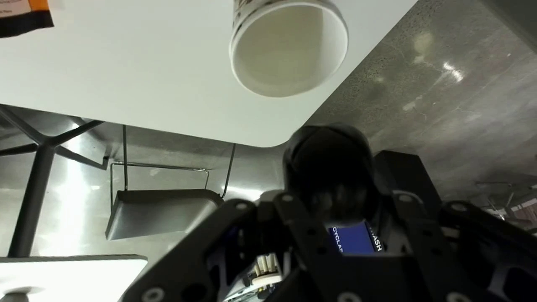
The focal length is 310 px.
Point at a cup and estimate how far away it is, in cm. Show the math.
Position in the image: (290, 37)
Edges: (229, 48), (347, 48)
Span in the image = 347 - 229 = 118 px
Physical span ≈ 8.6 cm
Distance from the camera = focal length * physical span / span in the image = 310 * 8.6 / 118 = 22.6 cm
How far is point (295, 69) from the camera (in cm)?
25.1
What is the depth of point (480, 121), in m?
2.030
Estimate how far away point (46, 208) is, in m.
2.124
